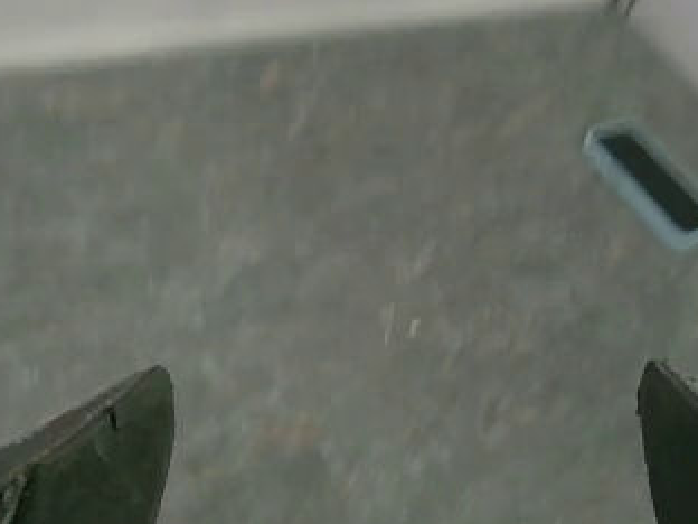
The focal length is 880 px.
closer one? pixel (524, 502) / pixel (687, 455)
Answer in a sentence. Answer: Comparing pixel (524, 502) and pixel (687, 455), the smaller distance from the camera belongs to pixel (687, 455).
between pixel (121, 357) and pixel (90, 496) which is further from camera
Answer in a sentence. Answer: Out of pixel (121, 357) and pixel (90, 496), the one further from the camera is pixel (121, 357).
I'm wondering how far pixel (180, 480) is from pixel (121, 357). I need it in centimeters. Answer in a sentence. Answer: Measured in 3D, the distance from pixel (121, 357) to pixel (180, 480) is 10.0 centimetres.
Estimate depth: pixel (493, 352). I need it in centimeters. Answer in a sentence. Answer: Measured from the camera, pixel (493, 352) is 68.1 centimetres away.
